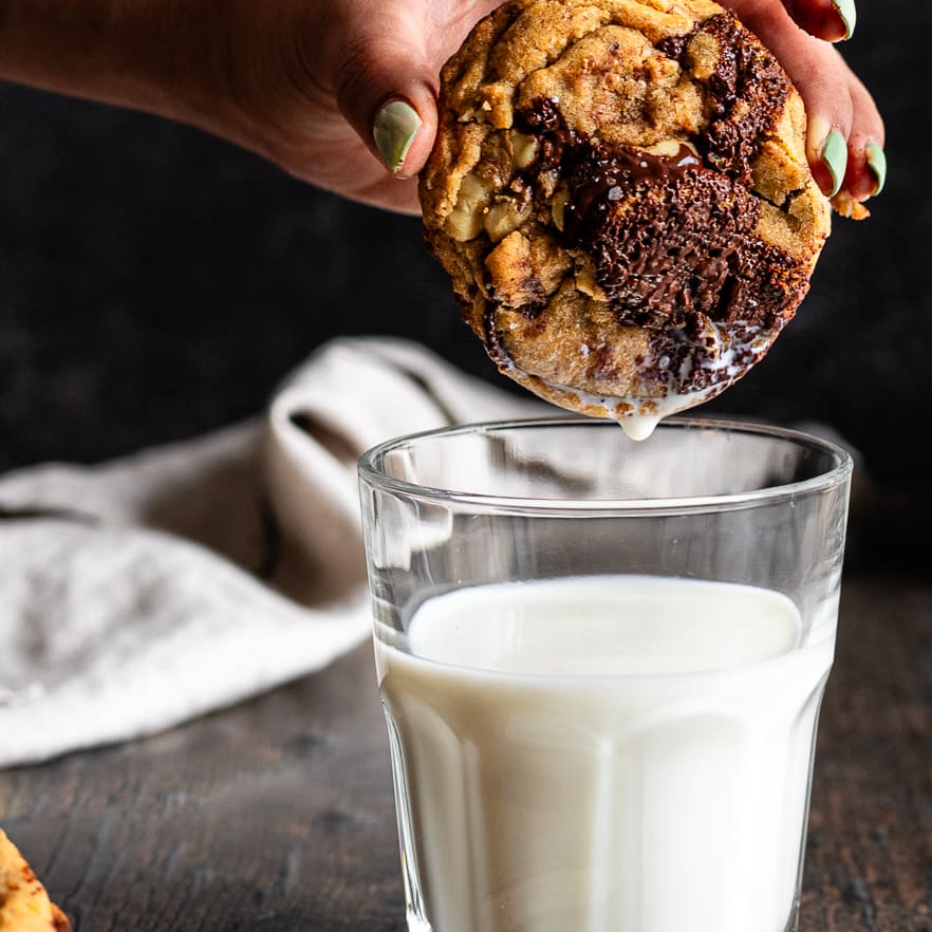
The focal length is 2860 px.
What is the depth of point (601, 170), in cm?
47.6
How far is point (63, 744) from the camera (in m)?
0.643
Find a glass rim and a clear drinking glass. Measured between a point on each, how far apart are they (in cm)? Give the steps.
Glass rim: at (604, 504), depth ≈ 47.9 cm
Clear drinking glass: at (602, 713), depth ≈ 48.1 cm
Gap in the image plane ≈ 3.5 cm
Depth gap = 48.1 - 47.9 = 0.2 cm
Total distance = sqrt(gap in the image plane^2 + depth gap^2) = sqrt(3.5^2 + 0.2^2) = 3.5 cm
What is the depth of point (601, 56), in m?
0.482
